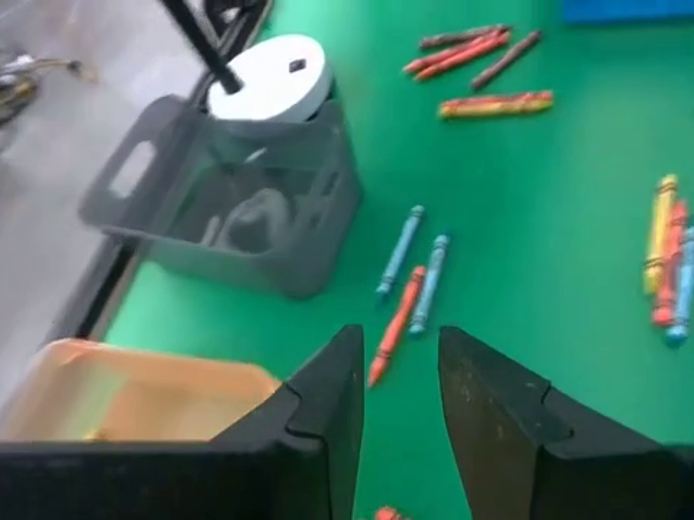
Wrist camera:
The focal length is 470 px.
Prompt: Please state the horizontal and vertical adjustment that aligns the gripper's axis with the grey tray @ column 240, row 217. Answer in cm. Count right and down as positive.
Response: -12.0, 5.0

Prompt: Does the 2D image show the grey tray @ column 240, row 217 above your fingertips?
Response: yes

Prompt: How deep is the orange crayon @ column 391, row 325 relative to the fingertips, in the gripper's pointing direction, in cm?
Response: 19.8

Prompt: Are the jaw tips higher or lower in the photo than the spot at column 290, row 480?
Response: higher

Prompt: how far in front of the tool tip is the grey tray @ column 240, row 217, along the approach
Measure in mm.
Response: 318

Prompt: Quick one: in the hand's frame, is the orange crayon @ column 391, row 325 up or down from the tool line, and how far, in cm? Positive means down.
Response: 9.7

